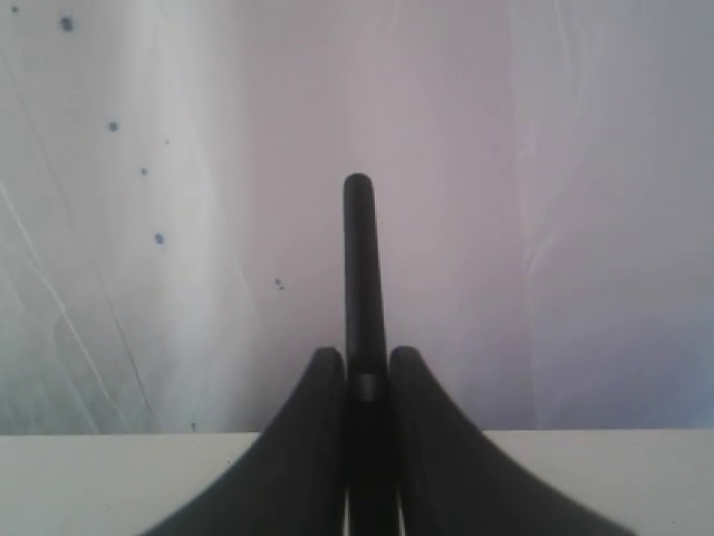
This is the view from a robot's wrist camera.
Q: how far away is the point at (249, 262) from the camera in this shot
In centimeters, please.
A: 49.6 centimetres.
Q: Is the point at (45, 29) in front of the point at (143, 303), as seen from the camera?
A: Yes.
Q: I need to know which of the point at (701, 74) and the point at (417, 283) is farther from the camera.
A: The point at (417, 283).
